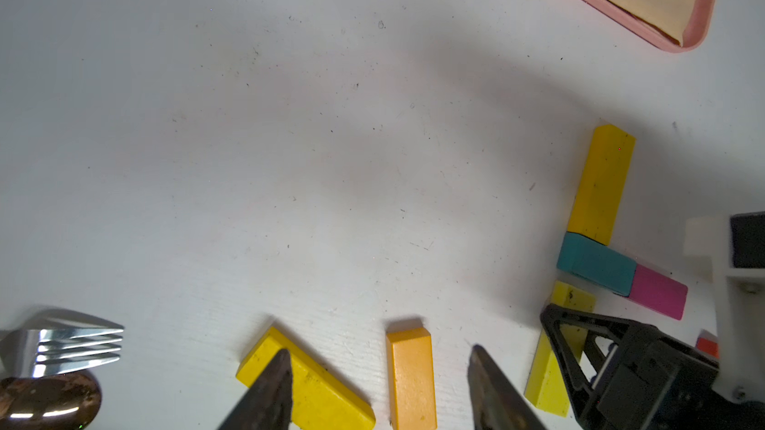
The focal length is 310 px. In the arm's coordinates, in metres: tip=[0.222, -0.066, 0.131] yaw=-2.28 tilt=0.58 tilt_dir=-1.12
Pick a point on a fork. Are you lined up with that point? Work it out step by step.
Fork: pixel (39, 353)
Where the gripper would land: (333, 275)
Error right in the image ≈ -0.161 m
Error up in the image ≈ -0.030 m
Image right, in the arm's axes = (cos(yaw), sin(yaw)) = (cos(-2.28), sin(-2.28)) = (-0.651, -0.759)
Image up, in the arm's axes = (-sin(yaw), cos(yaw)) = (0.759, -0.651)
Move = error right * image right + error up * image up = -0.161 * (-0.651, -0.759) + (-0.030) * (0.759, -0.651) = (0.082, 0.142) m
Target = tip + move = (0.222, -0.066) + (0.082, 0.142) = (0.304, 0.076) m
Length of the move = sqrt(0.082^2 + 0.142^2) = 0.164 m
Lined up (within 0.02 m)? 0.164 >= 0.02, so no
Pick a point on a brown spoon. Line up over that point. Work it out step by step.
Brown spoon: pixel (24, 413)
Where the gripper would land: (333, 275)
Error right in the image ≈ -0.168 m
Error up in the image ≈ -0.060 m
Image right, in the arm's axes = (cos(yaw), sin(yaw)) = (cos(-2.28), sin(-2.28)) = (-0.651, -0.759)
Image up, in the arm's axes = (-sin(yaw), cos(yaw)) = (0.759, -0.651)
Move = error right * image right + error up * image up = -0.168 * (-0.651, -0.759) + (-0.060) * (0.759, -0.651) = (0.064, 0.167) m
Target = tip + move = (0.222, -0.066) + (0.064, 0.167) = (0.286, 0.101) m
Length of the move = sqrt(0.064^2 + 0.167^2) = 0.179 m
Already lined up (within 0.02 m)? 0.179 >= 0.02, so no
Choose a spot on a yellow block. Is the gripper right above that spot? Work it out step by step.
Yellow block: pixel (603, 179)
Where the gripper would land: (333, 275)
Error right in the image ≈ 0.214 m
Error up in the image ≈ 0.062 m
Image right, in the arm's axes = (cos(yaw), sin(yaw)) = (cos(-2.28), sin(-2.28)) = (-0.651, -0.759)
Image up, in the arm's axes = (-sin(yaw), cos(yaw)) = (0.759, -0.651)
Move = error right * image right + error up * image up = 0.214 * (-0.651, -0.759) + 0.062 * (0.759, -0.651) = (-0.092, -0.203) m
Target = tip + move = (0.222, -0.066) + (-0.092, -0.203) = (0.130, -0.269) m
Length of the move = sqrt((-0.092)^2 + (-0.203)^2) = 0.223 m
Lined up (within 0.02 m)? 0.223 >= 0.02, so no
